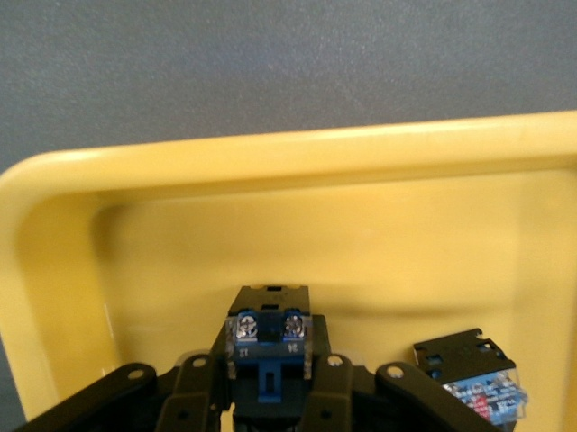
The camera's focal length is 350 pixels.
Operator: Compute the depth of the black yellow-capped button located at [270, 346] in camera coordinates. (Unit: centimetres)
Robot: about 12.0 cm
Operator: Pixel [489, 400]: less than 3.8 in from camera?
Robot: no
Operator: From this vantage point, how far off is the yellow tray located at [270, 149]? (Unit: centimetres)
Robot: about 11.8 cm
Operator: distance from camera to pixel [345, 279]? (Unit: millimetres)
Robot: about 158 mm
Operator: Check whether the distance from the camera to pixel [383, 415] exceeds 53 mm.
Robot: yes
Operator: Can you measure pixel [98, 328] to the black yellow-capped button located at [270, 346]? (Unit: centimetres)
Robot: about 8.3 cm
